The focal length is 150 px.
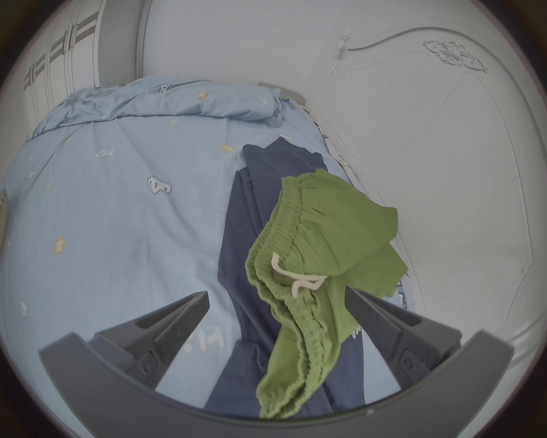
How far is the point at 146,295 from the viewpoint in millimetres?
140

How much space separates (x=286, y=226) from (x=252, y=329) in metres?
0.135

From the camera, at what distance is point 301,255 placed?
0.523ft

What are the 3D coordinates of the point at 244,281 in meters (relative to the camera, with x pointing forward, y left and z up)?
(0.187, 0.038, -0.084)

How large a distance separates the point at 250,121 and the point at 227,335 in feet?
1.926

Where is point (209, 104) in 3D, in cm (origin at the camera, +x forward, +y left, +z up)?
(39.1, 20.8, 38.1)

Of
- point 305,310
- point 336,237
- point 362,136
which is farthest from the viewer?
point 362,136

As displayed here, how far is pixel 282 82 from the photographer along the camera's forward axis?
1.032 m

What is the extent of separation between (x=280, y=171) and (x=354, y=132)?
1.376ft

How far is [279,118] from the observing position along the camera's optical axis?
19.66 inches

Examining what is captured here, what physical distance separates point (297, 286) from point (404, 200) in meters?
0.389

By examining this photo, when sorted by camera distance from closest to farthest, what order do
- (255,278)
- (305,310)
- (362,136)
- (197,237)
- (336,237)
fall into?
1. (305,310)
2. (255,278)
3. (336,237)
4. (197,237)
5. (362,136)

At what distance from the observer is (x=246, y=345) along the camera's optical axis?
144mm

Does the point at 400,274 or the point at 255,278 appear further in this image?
the point at 400,274

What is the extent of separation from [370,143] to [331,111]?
0.351 metres

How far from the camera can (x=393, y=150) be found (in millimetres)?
334

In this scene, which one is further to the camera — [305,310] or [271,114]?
[271,114]

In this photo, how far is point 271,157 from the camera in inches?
13.61

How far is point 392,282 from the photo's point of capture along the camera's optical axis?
0.221 meters

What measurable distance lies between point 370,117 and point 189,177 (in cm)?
59.7

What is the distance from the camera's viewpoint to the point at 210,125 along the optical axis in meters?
0.383

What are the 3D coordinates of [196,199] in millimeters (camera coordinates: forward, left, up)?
(240, 134, 35)

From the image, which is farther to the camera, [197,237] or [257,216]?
[257,216]
